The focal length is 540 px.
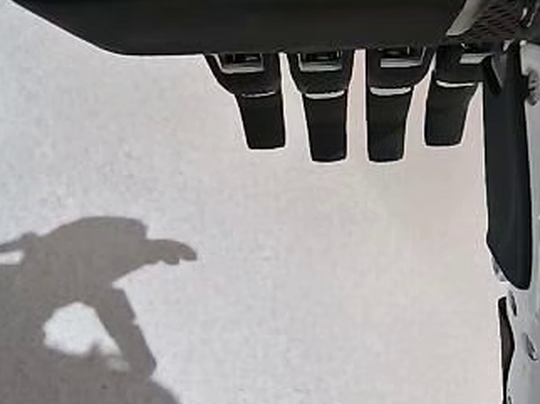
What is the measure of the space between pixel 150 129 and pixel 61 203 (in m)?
0.13

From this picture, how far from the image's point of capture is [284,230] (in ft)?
2.30

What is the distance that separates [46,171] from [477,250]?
621 millimetres

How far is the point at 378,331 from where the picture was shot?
709 mm

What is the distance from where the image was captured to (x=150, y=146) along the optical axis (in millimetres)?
655

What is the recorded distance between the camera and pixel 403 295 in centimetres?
74.9

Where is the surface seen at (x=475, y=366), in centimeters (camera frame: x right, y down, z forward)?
(29.6, 23.8, 75.0)

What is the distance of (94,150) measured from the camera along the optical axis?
0.63m

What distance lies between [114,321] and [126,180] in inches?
6.03

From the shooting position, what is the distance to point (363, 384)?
2.197ft

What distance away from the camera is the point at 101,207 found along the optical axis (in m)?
0.61

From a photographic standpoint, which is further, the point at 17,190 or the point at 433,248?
the point at 433,248

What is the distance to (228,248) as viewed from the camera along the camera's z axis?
0.66m

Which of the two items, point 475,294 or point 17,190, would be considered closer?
point 17,190

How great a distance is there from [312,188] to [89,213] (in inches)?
11.18

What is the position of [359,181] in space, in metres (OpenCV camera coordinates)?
(0.133, -0.030, 0.786)

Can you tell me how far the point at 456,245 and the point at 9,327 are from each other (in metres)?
0.60

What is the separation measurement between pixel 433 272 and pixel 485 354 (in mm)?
142

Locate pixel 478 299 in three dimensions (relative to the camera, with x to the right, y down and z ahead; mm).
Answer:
(323, 151, 802)

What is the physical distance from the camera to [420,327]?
29.08 inches
